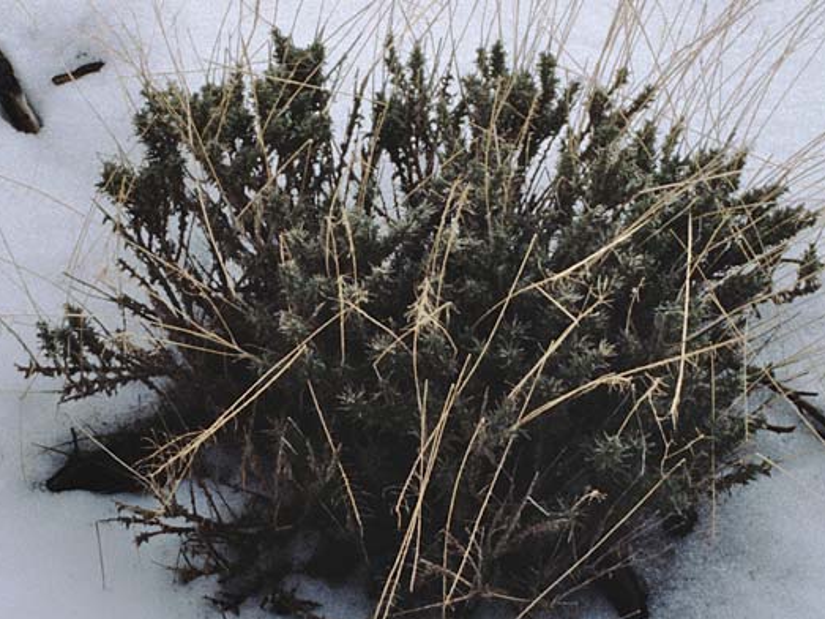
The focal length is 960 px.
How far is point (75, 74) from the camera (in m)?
2.900
